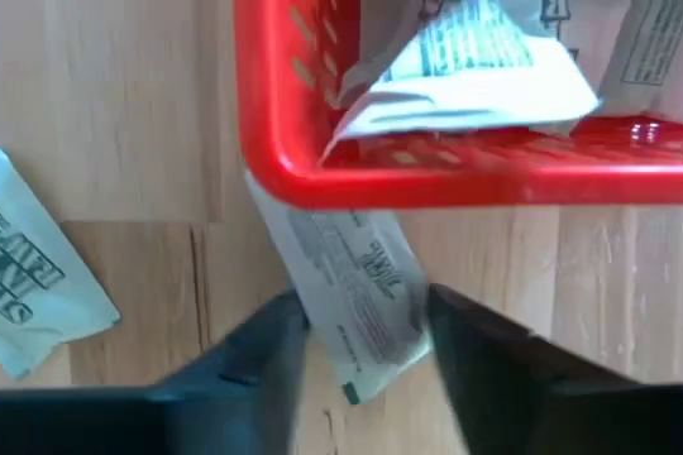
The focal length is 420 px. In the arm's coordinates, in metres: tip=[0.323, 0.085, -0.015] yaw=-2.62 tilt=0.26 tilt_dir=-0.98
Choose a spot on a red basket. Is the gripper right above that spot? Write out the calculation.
Red basket: at (631, 159)
Going straight down, the gripper lands at: (371, 299)
Offset right in the picture: about 0.032 m
Offset up in the picture: about 0.034 m
Picture right, in the arm's axes = (cos(yaw), sin(yaw)) = (cos(-2.62), sin(-2.62)) = (-0.867, -0.498)
Picture up, in the arm's axes = (-sin(yaw), cos(yaw)) = (0.498, -0.867)
Move = offset right * picture right + offset up * picture up = 0.032 * (-0.867, -0.498) + 0.034 * (0.498, -0.867) = (-0.011, -0.045) m
New position = tip + move = (0.323, 0.085) + (-0.011, -0.045) = (0.312, 0.040) m
Length of the move = sqrt((-0.011)^2 + (-0.045)^2) = 0.046 m
Lined up (within 0.02 m)? 0.046 >= 0.02, so no
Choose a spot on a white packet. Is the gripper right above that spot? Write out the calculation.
White packet: at (6, 278)
Going straight down, the gripper lands at: (371, 299)
Offset right in the picture: about -0.093 m
Offset up in the picture: about 0.006 m
Picture right, in the arm's axes = (cos(yaw), sin(yaw)) = (cos(-2.62), sin(-2.62)) = (-0.867, -0.498)
Picture up, in the arm's axes = (-sin(yaw), cos(yaw)) = (0.498, -0.867)
Move = offset right * picture right + offset up * picture up = -0.093 * (-0.867, -0.498) + 0.006 * (0.498, -0.867) = (0.084, 0.041) m
New position = tip + move = (0.323, 0.085) + (0.084, 0.041) = (0.407, 0.126) m
Length of the move = sqrt(0.084^2 + 0.041^2) = 0.093 m
Lined up (within 0.02 m)? 0.093 >= 0.02, so no
